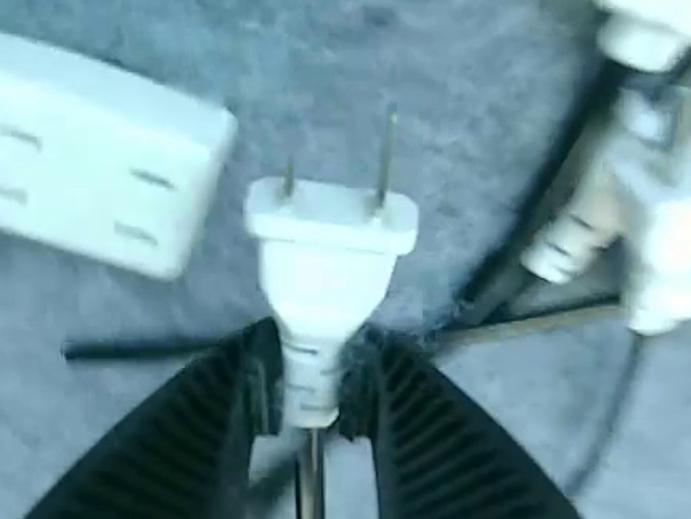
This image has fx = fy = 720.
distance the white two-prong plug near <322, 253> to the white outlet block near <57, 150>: 1.8 inches.
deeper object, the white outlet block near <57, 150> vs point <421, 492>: The white outlet block near <57, 150>.
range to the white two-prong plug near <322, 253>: 4.3 inches.
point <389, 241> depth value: 4.2 inches.
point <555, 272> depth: 5.7 inches.
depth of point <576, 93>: 5.1 inches.
